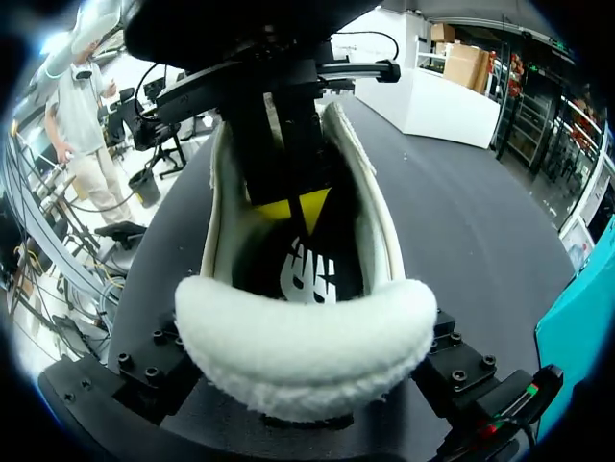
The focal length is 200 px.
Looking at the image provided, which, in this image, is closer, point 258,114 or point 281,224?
point 258,114

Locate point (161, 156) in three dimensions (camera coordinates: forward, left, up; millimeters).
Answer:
(1655, 1570, 752)

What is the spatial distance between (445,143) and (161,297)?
0.533 meters

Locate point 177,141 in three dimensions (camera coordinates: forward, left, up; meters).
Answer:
(1.454, 1.206, 0.786)

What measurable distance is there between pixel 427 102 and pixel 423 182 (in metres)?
0.216

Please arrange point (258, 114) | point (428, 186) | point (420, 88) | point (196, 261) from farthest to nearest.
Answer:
point (420, 88) → point (428, 186) → point (196, 261) → point (258, 114)

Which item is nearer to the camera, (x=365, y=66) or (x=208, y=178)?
(x=365, y=66)

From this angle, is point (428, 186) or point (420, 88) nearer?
point (428, 186)

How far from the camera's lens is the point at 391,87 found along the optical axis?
0.351m

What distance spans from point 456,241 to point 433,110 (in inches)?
12.21

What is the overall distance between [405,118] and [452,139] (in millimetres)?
143

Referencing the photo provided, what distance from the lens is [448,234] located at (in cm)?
17.4

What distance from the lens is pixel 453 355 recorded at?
0.151 ft

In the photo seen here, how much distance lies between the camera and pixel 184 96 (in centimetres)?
7.4

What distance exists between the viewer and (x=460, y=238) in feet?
0.557

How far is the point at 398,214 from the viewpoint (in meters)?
0.194

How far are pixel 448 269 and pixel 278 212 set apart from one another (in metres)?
0.152

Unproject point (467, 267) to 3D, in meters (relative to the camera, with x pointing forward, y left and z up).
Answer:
(0.146, -0.149, -0.038)

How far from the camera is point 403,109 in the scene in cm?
33.5

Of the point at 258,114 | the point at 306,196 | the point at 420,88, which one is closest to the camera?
the point at 258,114

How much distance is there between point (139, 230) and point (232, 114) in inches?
36.91

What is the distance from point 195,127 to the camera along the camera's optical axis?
1.505 metres

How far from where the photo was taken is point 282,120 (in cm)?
9.6
